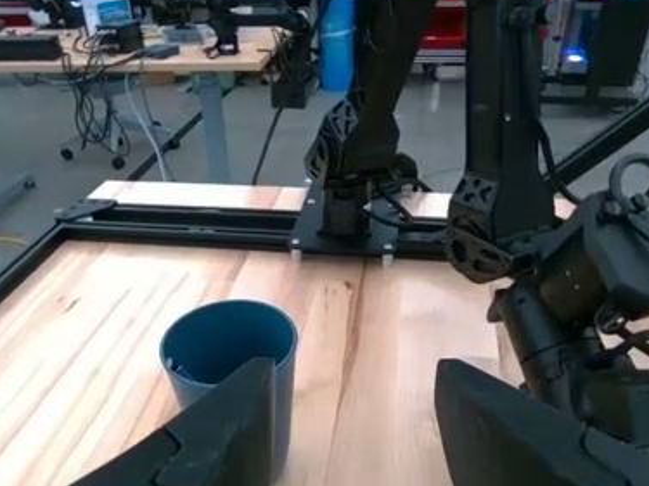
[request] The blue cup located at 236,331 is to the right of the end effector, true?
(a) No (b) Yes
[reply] a
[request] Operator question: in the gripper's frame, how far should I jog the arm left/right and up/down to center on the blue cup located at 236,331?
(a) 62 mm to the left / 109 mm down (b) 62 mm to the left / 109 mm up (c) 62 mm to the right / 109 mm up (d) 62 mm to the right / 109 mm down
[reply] a
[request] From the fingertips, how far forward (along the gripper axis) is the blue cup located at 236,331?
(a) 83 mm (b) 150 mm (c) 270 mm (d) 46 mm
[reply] c
